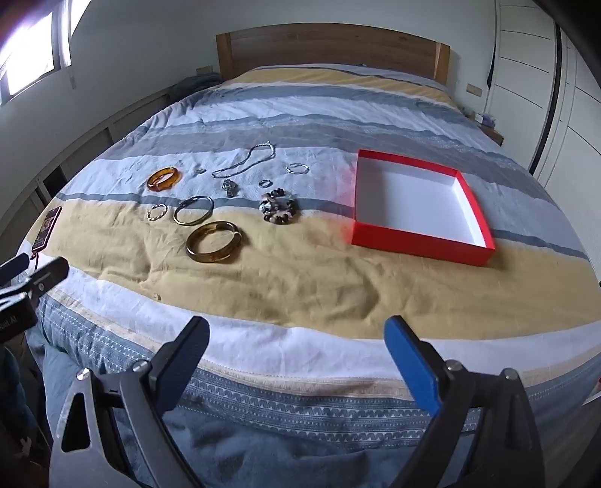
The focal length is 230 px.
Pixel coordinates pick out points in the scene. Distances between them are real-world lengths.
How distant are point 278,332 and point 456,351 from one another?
18.5 centimetres

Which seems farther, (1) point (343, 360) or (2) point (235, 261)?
(2) point (235, 261)

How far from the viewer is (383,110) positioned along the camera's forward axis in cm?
71.5

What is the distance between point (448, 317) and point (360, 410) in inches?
5.47

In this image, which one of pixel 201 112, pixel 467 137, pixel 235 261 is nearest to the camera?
pixel 235 261

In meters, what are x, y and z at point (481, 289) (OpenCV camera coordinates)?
(0.235, 0.046, 0.223)

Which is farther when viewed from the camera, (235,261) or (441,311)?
(235,261)

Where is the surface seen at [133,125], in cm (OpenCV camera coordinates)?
(-118.9, -92.7, 117.2)

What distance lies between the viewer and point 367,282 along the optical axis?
23.9cm

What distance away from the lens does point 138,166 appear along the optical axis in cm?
47.3

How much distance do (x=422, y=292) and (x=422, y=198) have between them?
7.63 inches

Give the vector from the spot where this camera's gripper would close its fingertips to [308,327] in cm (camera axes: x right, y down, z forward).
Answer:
(1.0, 3.5, 8.5)

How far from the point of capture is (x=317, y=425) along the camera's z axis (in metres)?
0.15

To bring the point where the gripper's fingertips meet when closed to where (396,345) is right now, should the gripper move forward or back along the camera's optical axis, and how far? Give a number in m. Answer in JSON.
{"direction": "back", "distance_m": 0.038}

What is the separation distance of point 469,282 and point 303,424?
249 millimetres

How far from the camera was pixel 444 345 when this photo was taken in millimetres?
187

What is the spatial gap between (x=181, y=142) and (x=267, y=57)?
1421mm

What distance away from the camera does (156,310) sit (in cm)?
22.5

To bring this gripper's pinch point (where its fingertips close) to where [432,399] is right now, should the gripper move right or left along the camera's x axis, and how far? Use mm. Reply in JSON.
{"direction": "right", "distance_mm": 44}

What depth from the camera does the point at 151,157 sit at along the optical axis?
50.1 centimetres

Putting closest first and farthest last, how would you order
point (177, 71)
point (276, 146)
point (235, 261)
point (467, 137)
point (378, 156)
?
point (235, 261)
point (378, 156)
point (276, 146)
point (467, 137)
point (177, 71)

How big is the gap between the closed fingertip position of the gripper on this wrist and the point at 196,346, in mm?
61

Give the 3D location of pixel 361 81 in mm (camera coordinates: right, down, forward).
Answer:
(387, -1039, 1073)

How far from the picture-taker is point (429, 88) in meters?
1.02

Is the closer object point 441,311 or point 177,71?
point 441,311

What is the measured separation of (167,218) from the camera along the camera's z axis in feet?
1.09

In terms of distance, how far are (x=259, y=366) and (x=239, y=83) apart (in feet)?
5.28
